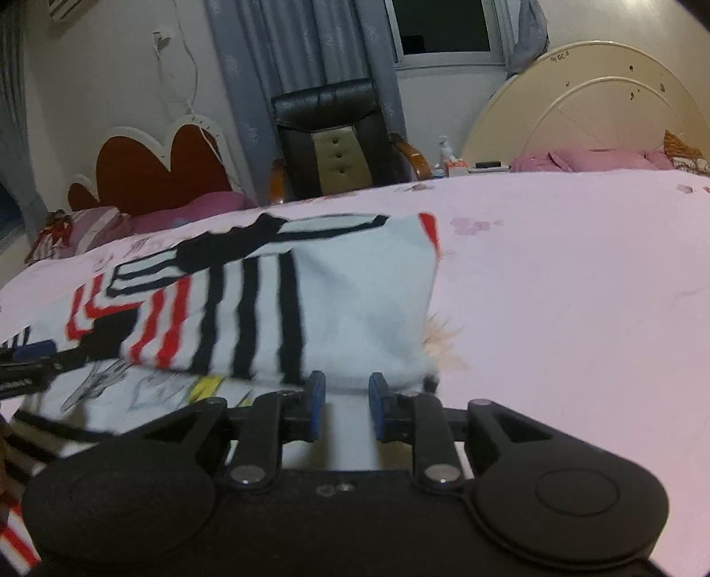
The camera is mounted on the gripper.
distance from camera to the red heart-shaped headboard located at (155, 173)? 1531mm from the camera.
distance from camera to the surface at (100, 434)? 190mm from the camera.
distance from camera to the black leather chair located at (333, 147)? 1223mm from the camera.
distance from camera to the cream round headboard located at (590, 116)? 1108mm from the camera.
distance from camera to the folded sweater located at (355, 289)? 256mm from the camera.
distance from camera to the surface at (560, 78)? 1041mm from the camera.
